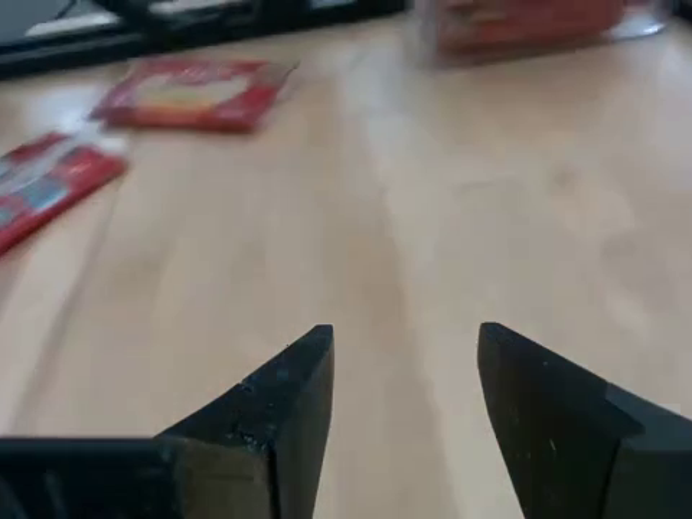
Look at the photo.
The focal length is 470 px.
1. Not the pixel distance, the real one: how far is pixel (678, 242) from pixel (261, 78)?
It's about 13.3 inches.
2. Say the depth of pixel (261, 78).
It's roughly 16.2 inches from the lens.
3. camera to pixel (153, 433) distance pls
I'd estimate 8.2 inches.
